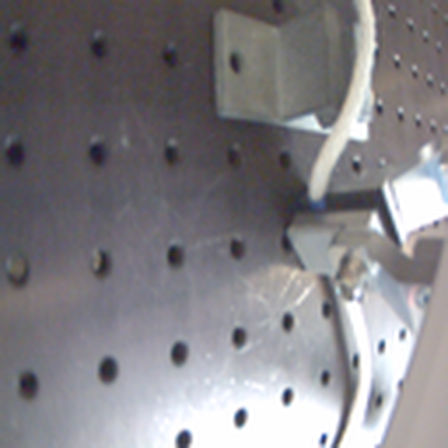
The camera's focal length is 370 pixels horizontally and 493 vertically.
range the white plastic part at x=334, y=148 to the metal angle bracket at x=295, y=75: 2.6 cm
